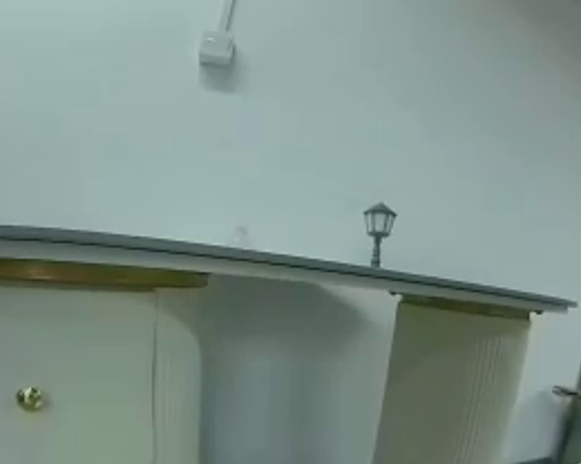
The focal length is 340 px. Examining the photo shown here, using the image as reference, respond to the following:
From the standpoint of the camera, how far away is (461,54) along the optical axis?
43.82 inches

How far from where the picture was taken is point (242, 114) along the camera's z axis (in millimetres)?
921

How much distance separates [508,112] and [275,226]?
3.207 feet

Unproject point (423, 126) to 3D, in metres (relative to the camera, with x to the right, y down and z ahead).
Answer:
(0.411, -0.348, 1.039)

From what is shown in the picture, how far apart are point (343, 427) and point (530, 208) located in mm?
1045

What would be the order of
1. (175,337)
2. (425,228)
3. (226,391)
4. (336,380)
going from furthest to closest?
(425,228)
(336,380)
(226,391)
(175,337)

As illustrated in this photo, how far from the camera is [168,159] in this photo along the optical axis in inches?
34.26

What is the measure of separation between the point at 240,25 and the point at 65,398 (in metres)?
1.015

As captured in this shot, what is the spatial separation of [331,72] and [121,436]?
1.021m

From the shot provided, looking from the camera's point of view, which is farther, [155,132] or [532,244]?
[532,244]

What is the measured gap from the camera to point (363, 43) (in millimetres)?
1026

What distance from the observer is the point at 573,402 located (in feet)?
3.563

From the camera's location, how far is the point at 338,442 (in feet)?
2.838

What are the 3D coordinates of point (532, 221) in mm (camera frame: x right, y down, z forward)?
(902, -79, 1116)

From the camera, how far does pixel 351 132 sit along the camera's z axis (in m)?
0.982

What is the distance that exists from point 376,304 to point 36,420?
2.791 feet

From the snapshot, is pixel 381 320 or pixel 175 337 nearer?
pixel 175 337

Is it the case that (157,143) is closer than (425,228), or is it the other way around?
(157,143)

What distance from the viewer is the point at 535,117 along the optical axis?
46.15 inches

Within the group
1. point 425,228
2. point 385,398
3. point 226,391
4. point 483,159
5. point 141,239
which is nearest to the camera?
point 141,239

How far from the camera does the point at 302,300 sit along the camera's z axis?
89.5 centimetres

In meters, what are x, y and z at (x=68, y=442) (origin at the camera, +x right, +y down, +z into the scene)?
(-0.246, 0.212, 0.278)

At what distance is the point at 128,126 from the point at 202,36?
1.011ft
